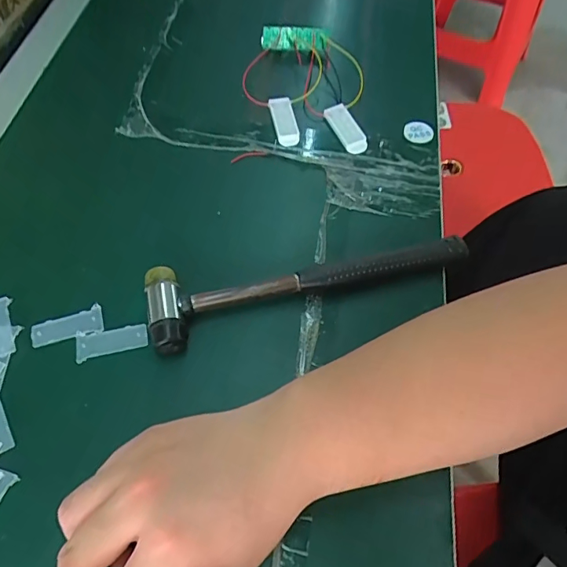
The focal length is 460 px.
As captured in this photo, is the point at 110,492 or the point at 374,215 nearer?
the point at 110,492

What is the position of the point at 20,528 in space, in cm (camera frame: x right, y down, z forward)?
(-15.1, 14.0, 26.6)

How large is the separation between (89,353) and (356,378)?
18.2 centimetres

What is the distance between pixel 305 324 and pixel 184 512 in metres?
0.155

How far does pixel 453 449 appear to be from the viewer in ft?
0.831

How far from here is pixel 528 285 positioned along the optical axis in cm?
30.2

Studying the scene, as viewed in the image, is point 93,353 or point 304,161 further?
point 304,161

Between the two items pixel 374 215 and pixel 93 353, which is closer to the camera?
pixel 93 353

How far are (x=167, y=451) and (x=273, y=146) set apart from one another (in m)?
0.284

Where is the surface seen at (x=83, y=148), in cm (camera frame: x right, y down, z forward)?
(-18.6, -12.6, 43.3)

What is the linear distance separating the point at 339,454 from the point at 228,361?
4.56 inches

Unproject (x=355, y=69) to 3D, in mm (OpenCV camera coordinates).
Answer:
(70, -209, 453)

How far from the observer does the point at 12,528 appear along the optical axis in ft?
0.872

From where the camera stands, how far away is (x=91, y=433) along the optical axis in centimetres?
29.6

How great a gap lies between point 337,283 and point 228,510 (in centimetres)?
17.3

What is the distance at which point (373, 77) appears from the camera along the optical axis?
2.078 feet

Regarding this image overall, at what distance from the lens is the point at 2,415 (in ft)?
0.966

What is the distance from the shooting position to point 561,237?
21.93 inches

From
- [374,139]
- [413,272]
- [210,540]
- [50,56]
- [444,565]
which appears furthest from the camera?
[50,56]

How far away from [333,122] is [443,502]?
325 millimetres

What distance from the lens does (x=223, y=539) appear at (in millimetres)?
213

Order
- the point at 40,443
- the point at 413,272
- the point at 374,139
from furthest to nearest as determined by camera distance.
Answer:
the point at 374,139
the point at 413,272
the point at 40,443

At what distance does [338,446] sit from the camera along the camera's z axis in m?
0.240
